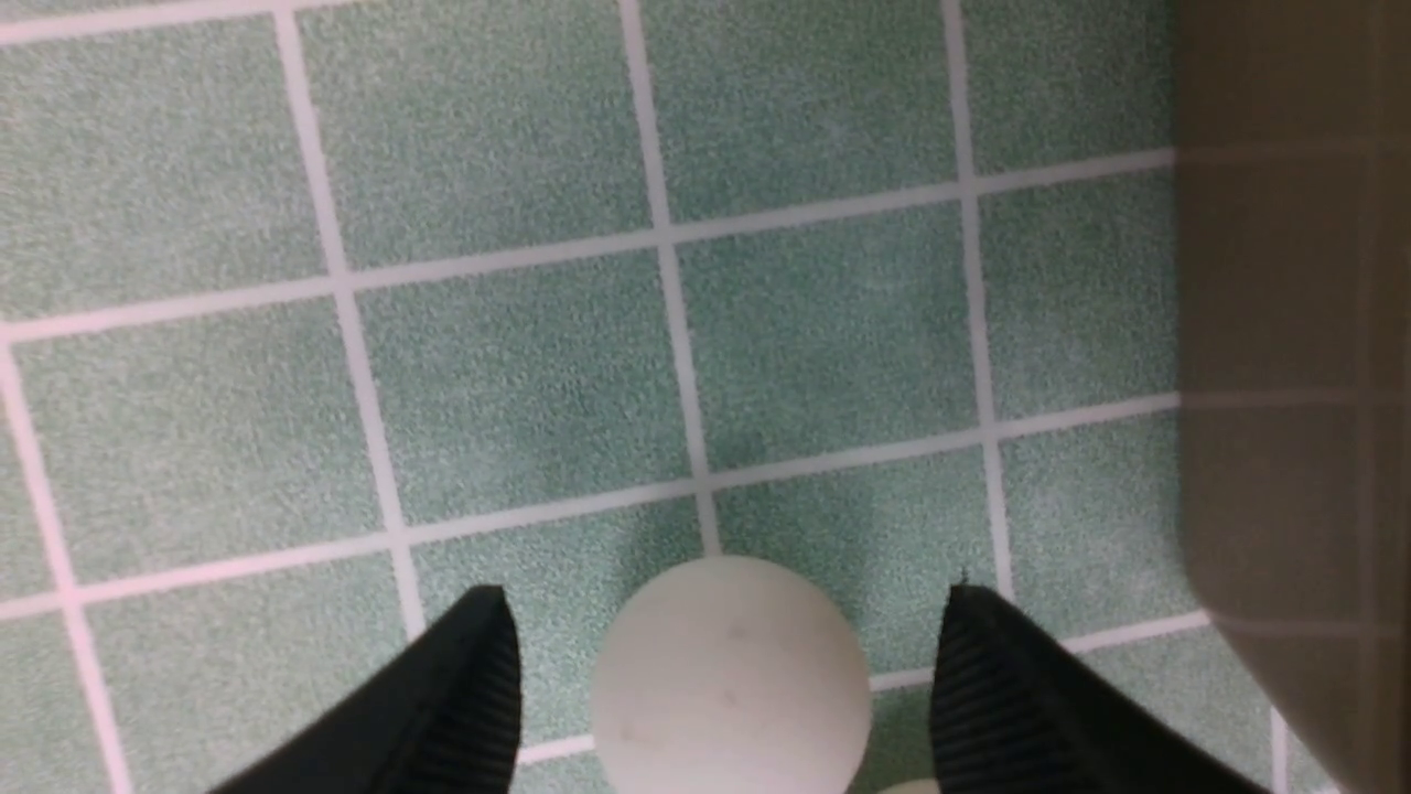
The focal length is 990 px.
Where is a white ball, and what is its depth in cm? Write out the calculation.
Position in the image: (732, 698)
Endpoints: (593, 674), (866, 674)
Apparent size = 866 - 593 = 273 px
Physical size ≈ 3.8 cm
Distance = focal length * physical size / apparent size = 990 * 3.8 / 273 = 13.8 cm
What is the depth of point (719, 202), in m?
0.153
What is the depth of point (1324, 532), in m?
0.127
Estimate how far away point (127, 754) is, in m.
0.153
